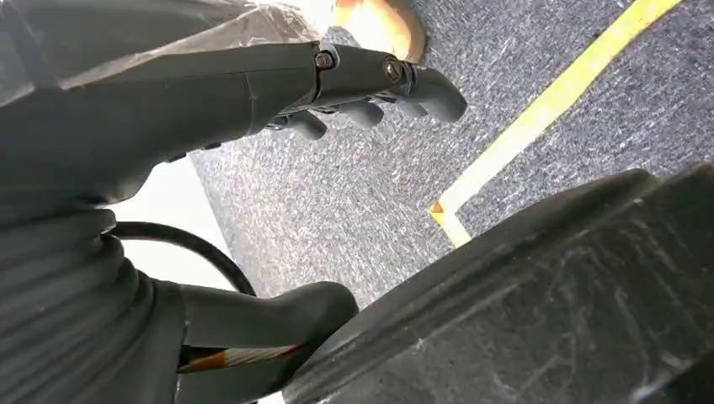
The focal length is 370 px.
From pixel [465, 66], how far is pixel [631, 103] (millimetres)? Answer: roughly 174 millimetres
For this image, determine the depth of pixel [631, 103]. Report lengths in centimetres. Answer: roughly 32 centimetres
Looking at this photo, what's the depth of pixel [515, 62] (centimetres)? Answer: roughly 39 centimetres
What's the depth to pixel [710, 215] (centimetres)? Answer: roughly 4 centimetres
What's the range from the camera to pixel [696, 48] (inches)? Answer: roughly 11 inches
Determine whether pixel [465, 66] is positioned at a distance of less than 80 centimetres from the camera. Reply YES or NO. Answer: YES
